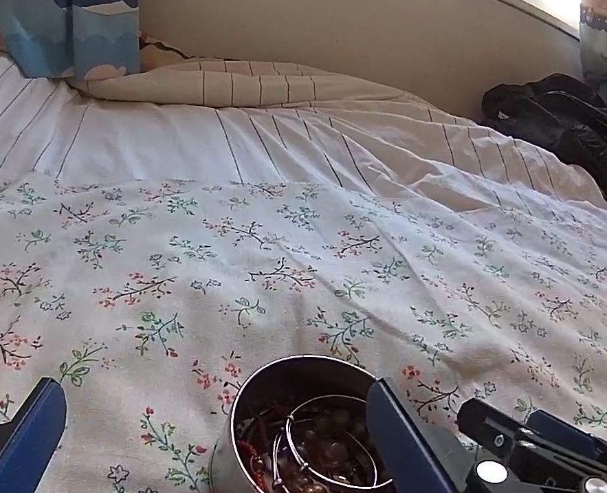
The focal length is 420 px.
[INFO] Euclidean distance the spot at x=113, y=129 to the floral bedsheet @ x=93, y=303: 44.7 centimetres
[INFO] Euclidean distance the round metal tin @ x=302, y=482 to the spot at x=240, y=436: 3.9 centimetres
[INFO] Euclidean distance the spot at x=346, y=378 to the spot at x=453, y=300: 15.1 centimetres
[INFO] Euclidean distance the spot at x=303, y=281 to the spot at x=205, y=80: 58.8 centimetres
